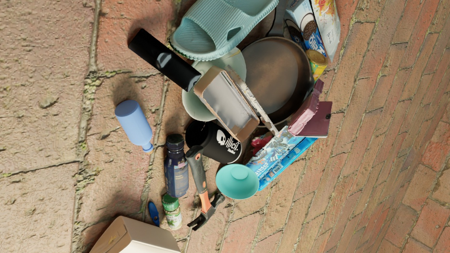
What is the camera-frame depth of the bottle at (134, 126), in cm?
75.1
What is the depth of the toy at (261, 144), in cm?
108.0
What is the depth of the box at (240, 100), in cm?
80.4
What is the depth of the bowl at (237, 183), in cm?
104.6
